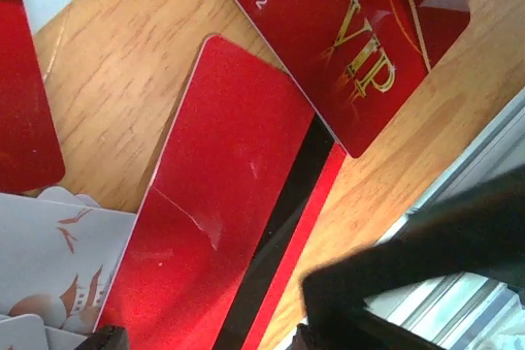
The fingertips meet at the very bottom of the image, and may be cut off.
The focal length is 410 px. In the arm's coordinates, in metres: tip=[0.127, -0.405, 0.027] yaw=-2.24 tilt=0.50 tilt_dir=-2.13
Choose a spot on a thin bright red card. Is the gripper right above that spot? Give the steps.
Thin bright red card: pixel (216, 243)
Where the gripper would land: (183, 311)
Gap right in the picture ~ 0.009 m
Gap up in the picture ~ 0.019 m
Picture right, in the arm's axes = (cos(yaw), sin(yaw)) = (cos(-2.24), sin(-2.24)) = (-0.620, -0.784)
Picture up, in the arm's axes = (-sin(yaw), cos(yaw)) = (0.784, -0.620)
Move = gap right * picture right + gap up * picture up = 0.009 * (-0.620, -0.784) + 0.019 * (0.784, -0.620) = (0.009, -0.019) m
Goal = tip + move = (0.127, -0.405) + (0.009, -0.019) = (0.136, -0.424) m
Length of the move = sqrt(0.009**2 + (-0.019)**2) = 0.021 m
Lined up (within 0.02 m)? 0.021 >= 0.02, so no
